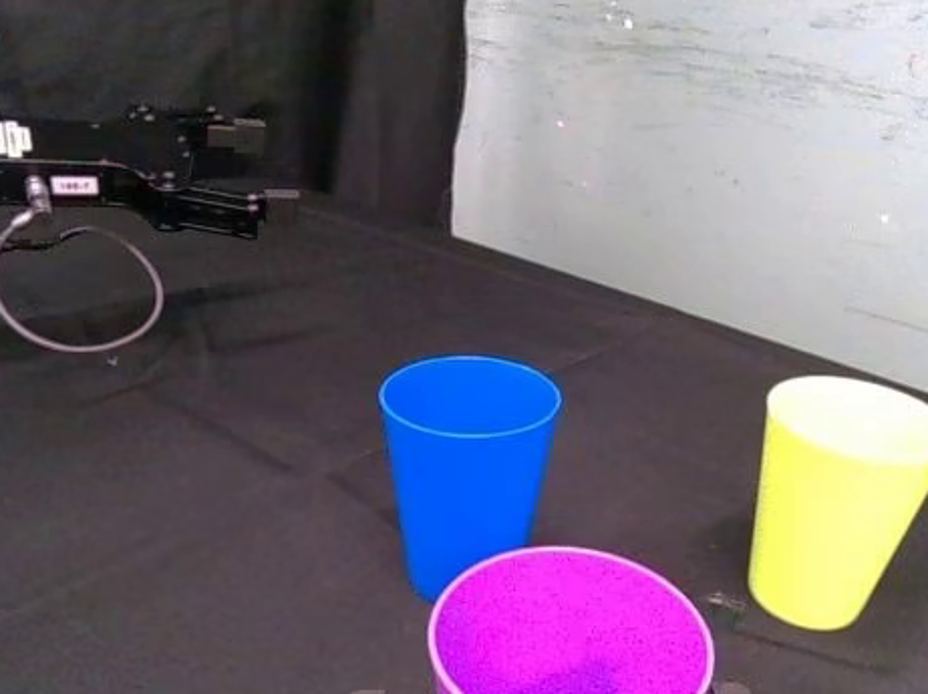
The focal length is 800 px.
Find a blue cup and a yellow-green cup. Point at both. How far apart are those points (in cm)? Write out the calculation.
Blue cup: pixel (459, 397), depth ≈ 31.6 cm
Yellow-green cup: pixel (854, 477), depth ≈ 25.9 cm
Gap in the image plane ≈ 13.5 cm
Depth gap = 31.6 − 25.9 = 5.7 cm
Total distance = √(gap in the image plane² + depth gap²) = √(13.5² + 5.7²) = 14.7 cm
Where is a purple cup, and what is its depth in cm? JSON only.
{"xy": [572, 658], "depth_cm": 22.0}
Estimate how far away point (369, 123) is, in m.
0.950
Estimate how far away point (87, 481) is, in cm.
36.4
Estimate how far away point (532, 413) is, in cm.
30.0
